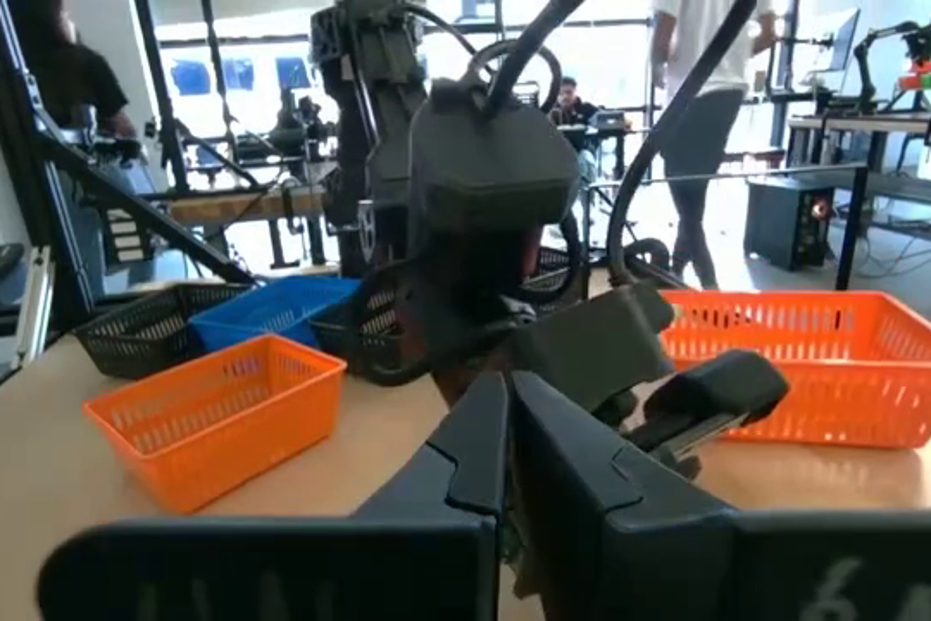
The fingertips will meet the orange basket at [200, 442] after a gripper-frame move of 178 millimetres left, 144 millimetres down and 207 millimetres forward.
